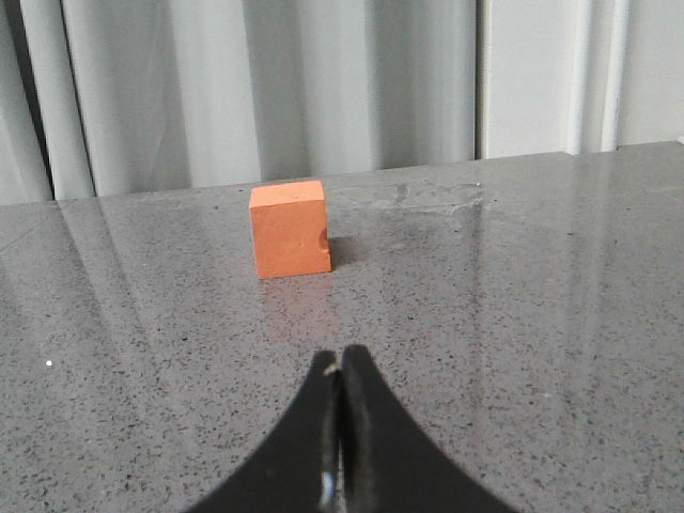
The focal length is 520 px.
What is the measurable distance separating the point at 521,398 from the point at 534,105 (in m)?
0.53

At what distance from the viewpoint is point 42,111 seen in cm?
69.4

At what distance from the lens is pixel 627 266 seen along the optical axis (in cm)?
35.9

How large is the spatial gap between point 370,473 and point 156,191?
2.433ft

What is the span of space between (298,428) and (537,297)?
281mm

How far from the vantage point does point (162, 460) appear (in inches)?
9.04

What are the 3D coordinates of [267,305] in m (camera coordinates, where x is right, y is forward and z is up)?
(-0.055, 0.363, -0.042)

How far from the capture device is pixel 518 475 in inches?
7.89

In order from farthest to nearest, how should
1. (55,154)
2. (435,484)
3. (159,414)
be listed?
1. (55,154)
2. (159,414)
3. (435,484)

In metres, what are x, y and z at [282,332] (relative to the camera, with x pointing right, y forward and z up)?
(-0.039, 0.323, -0.054)

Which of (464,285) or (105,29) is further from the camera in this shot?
(105,29)

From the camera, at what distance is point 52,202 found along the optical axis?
2.444 feet

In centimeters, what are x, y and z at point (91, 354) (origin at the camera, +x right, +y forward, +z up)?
(-15.7, 32.6, -6.7)

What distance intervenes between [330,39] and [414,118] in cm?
14.8

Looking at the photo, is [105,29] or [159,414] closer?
[159,414]

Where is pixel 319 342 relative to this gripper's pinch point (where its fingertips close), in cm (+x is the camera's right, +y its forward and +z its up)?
(-1.7, 19.0, -2.5)

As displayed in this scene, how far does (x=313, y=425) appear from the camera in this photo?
8.1 centimetres

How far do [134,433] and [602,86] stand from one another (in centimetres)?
64.9

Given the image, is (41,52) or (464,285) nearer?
(464,285)

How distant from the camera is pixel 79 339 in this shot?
0.35 m

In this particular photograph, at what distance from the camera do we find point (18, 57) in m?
0.68

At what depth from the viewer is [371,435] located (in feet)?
0.26

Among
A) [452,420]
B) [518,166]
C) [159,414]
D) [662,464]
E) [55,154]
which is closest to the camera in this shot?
[662,464]

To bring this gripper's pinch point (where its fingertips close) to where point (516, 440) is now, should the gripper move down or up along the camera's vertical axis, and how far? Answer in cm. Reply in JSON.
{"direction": "down", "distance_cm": 4.9}

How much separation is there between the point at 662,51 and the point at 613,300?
0.48m

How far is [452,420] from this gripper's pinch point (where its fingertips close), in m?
0.13

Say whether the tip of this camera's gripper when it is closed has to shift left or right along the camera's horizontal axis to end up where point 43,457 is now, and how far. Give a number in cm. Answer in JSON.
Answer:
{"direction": "left", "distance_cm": 13.9}
